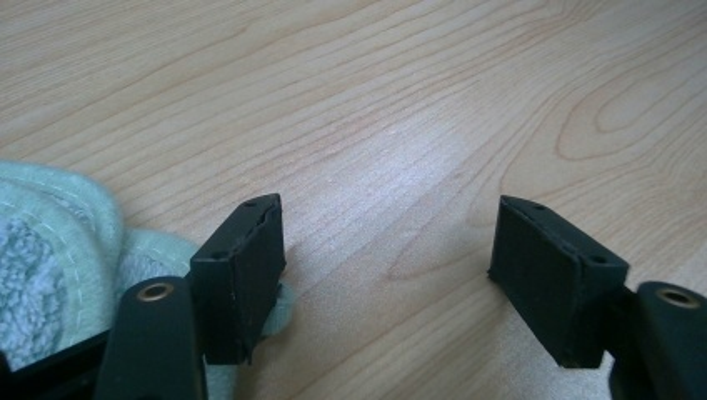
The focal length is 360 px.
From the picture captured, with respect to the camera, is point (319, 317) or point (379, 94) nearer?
point (319, 317)

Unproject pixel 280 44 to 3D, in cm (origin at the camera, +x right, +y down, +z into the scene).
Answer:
(-3.2, -6.8, 15.6)

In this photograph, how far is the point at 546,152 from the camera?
12.7 cm

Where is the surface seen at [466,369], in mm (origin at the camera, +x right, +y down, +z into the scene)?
(29, 43, 92)

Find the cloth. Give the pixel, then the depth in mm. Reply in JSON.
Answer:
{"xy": [50, 250], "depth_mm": 84}

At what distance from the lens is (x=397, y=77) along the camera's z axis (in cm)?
14.6

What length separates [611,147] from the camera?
128mm

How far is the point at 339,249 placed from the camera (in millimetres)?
109

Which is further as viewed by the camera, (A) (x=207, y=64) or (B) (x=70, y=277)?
(A) (x=207, y=64)

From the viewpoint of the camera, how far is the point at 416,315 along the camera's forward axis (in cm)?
9.9

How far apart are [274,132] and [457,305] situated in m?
0.085

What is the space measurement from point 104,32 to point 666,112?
0.235m

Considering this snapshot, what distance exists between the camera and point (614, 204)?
0.382 feet

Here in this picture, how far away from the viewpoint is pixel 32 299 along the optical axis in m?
0.079

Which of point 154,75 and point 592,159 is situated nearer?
point 592,159

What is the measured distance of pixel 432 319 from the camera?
0.098 metres

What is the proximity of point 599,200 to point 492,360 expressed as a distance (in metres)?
0.065

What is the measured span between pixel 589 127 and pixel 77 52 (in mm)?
210
